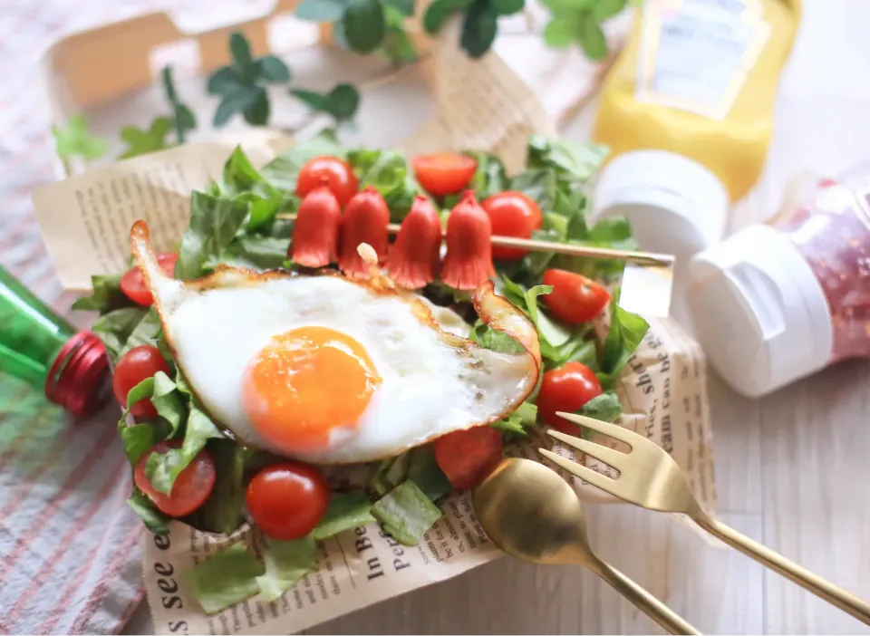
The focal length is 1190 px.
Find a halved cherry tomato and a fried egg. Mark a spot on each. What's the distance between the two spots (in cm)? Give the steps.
Halved cherry tomato: pixel (183, 484), depth ~ 35.9 cm
Fried egg: pixel (333, 359), depth ~ 36.4 cm
Gap across the image ~ 5.8 cm
Depth gap = 36.4 - 35.9 = 0.5 cm
Straight-line distance = sqrt(gap across the image**2 + depth gap**2) = sqrt(5.8**2 + 0.5**2) = 5.8 cm
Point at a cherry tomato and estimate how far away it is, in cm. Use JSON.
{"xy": [287, 500], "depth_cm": 35.4}
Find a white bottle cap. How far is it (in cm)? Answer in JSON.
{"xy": [759, 311], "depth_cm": 41.3}
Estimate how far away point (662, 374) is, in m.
0.39
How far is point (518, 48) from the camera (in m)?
0.54
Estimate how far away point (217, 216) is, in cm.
40.4
